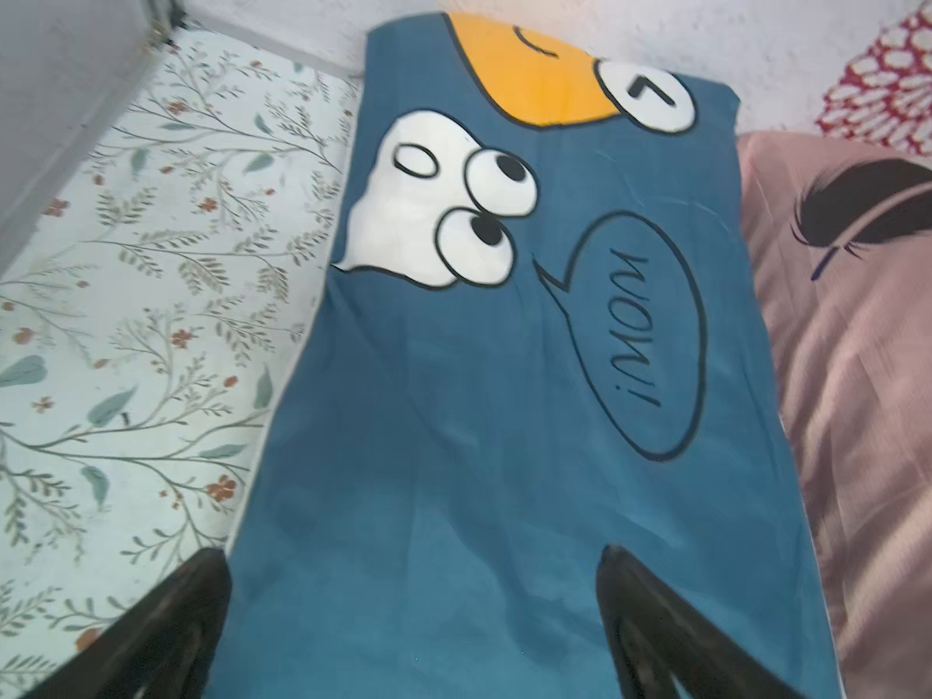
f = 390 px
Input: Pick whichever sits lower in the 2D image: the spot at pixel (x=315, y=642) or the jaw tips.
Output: The spot at pixel (x=315, y=642) is lower in the 2D image.
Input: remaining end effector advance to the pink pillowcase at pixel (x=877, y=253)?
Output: The pink pillowcase at pixel (x=877, y=253) is 237 mm ahead.
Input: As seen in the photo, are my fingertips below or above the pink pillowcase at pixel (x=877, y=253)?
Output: The fingertips appear below the pink pillowcase at pixel (x=877, y=253) in the photo.
